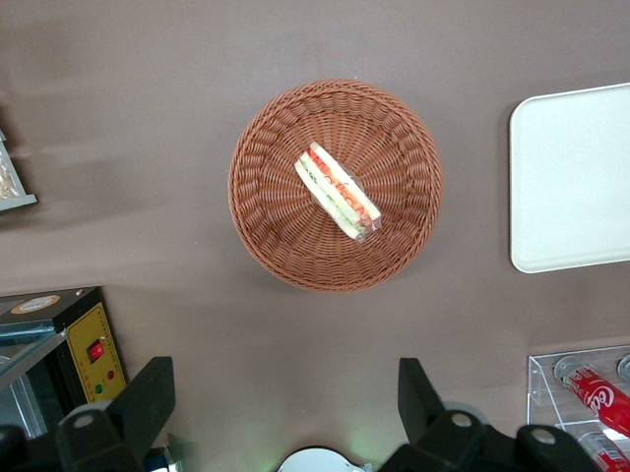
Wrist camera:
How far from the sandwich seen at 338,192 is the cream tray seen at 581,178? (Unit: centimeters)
37.9
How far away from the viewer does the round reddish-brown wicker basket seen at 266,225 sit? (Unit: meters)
0.574
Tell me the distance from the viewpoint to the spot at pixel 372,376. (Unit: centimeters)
66.5
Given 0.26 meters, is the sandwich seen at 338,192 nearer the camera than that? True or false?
false
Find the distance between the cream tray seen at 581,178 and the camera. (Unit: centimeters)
56.8
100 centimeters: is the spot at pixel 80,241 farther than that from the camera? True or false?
false
